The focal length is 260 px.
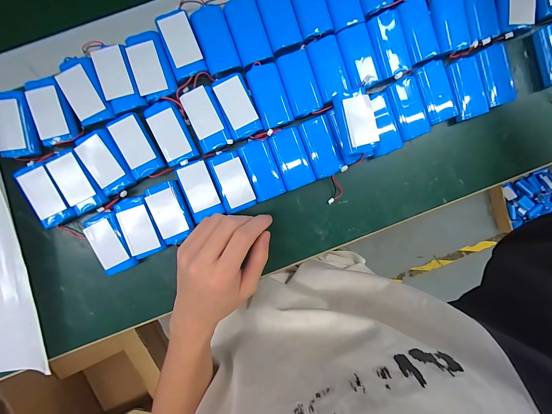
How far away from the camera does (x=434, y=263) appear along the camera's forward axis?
106.9 cm

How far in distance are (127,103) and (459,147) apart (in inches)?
15.48

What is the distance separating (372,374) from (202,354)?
0.18 metres

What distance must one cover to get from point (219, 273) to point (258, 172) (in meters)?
0.12

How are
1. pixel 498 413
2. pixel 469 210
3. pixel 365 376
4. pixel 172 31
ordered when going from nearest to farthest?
1. pixel 498 413
2. pixel 365 376
3. pixel 172 31
4. pixel 469 210

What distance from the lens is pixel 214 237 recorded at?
9.73 inches

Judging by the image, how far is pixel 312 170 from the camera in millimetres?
302

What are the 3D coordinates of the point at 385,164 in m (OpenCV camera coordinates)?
(0.135, -0.052, 0.321)

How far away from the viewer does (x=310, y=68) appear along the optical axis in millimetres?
292

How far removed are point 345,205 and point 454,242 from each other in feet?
3.31

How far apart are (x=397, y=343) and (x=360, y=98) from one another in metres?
0.24

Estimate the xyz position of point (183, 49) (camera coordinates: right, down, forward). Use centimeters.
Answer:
(-9.8, -16.6, 27.3)

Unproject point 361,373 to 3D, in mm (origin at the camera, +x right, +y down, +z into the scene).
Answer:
(75, 146, 228)

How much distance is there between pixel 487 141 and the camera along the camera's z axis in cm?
33.0

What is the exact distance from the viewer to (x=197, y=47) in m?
0.28

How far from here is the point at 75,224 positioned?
294 mm

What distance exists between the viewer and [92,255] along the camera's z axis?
0.29 metres

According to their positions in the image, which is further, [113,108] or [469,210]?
[469,210]

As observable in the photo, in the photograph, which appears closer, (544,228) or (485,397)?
(485,397)

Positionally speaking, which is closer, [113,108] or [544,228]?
[113,108]

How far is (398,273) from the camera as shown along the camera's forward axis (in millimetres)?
1065

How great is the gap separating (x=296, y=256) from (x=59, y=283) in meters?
0.28

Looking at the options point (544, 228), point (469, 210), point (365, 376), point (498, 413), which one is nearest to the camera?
point (498, 413)
